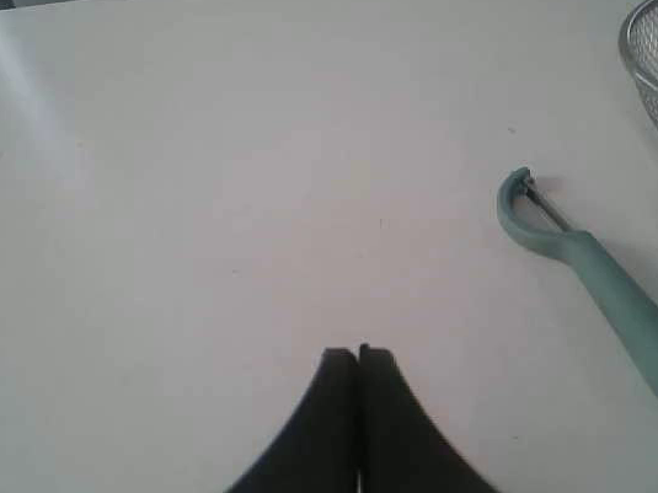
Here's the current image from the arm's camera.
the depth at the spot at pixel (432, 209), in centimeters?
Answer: 35.1
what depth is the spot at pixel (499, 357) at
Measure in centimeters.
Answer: 27.1
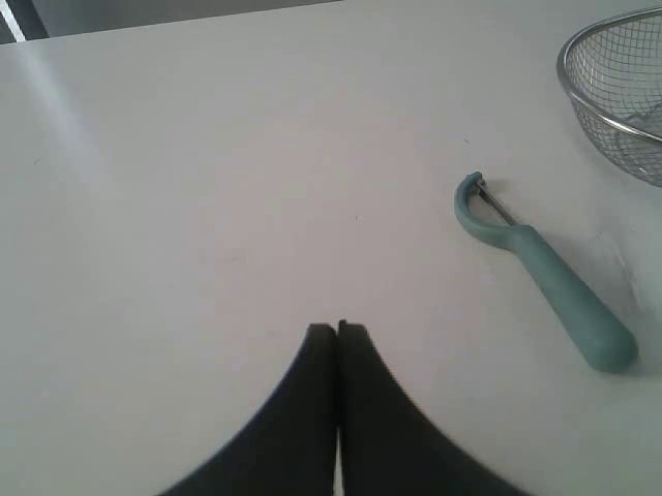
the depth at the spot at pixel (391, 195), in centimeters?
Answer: 36.3
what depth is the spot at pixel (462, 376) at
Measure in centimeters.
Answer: 25.2
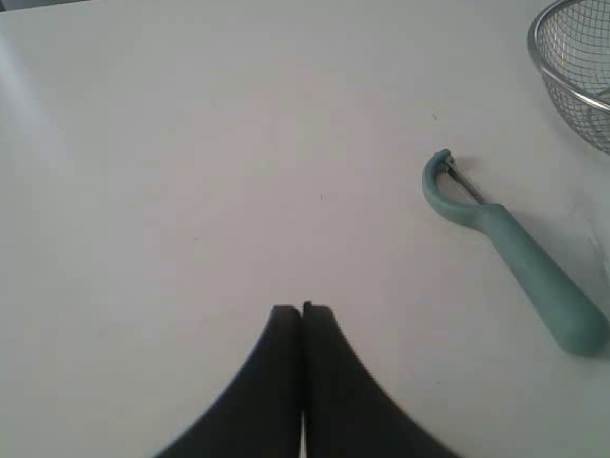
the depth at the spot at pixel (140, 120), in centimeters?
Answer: 43.6
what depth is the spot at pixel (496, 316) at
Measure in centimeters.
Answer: 27.1
